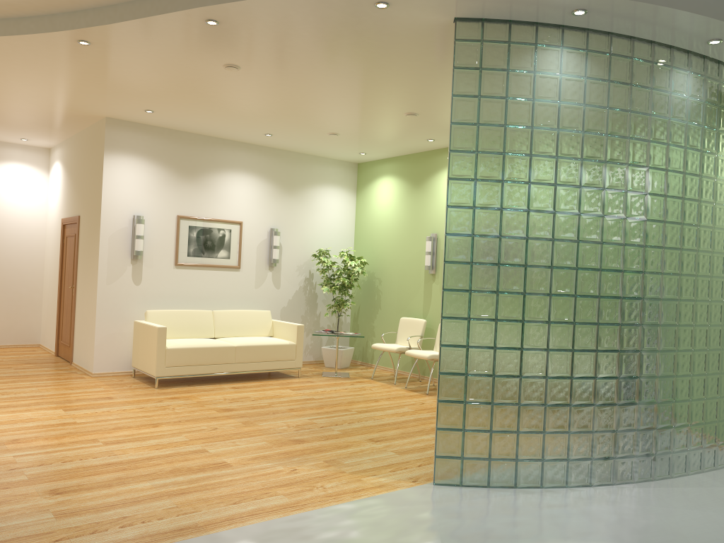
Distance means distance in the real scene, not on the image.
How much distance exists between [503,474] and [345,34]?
3.52m

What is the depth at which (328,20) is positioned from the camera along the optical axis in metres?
4.64

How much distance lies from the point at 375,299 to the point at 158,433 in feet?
16.6

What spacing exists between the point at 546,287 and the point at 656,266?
3.20ft

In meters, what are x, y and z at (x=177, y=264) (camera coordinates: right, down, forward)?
(-2.55, -0.09, 8.68)

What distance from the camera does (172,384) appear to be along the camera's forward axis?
7.77 m

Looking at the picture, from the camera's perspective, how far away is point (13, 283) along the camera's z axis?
1030 centimetres

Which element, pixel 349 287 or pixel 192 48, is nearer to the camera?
pixel 192 48

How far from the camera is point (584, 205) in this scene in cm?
458

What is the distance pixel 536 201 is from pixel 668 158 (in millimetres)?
1207

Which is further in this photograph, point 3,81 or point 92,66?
point 3,81

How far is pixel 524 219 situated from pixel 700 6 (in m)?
1.83

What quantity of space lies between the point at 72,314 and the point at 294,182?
377 centimetres

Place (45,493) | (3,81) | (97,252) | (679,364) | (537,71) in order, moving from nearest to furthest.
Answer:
(45,493), (537,71), (679,364), (3,81), (97,252)

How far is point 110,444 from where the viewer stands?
5115 millimetres

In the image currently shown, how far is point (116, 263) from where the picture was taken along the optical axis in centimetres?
820

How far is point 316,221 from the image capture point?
33.2 feet

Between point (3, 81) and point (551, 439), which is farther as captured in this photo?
point (3, 81)

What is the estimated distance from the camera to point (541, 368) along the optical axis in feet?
14.9

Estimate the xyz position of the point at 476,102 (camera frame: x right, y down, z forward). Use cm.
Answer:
(82, -121, 449)

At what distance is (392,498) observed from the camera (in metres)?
4.19

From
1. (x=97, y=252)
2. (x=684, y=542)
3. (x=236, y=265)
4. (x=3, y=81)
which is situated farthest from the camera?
(x=236, y=265)

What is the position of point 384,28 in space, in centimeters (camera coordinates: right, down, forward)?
(17, -184, 475)
